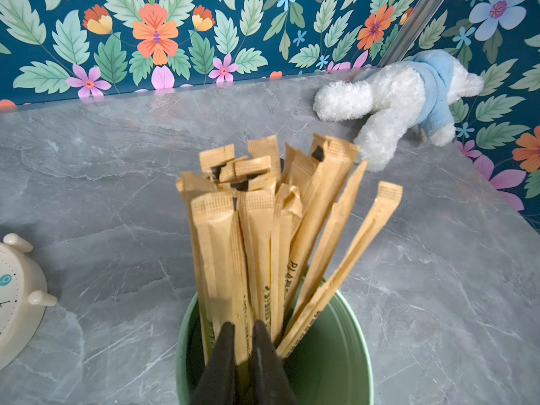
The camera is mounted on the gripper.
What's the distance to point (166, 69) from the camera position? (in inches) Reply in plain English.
The estimated depth of point (166, 69) from the camera is 15.8 inches.
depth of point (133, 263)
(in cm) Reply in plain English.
From where the picture was taken, point (133, 263) is about 25.5 centimeters away.
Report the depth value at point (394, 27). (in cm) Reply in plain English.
Point (394, 27) sits 59.2 centimeters from the camera.
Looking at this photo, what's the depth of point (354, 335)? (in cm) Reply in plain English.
The estimated depth of point (354, 335) from the camera is 13.3 centimeters.
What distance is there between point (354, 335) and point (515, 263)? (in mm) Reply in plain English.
distance from point (354, 335) to point (515, 263) is roughly 457 millimeters
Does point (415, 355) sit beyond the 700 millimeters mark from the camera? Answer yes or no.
No.
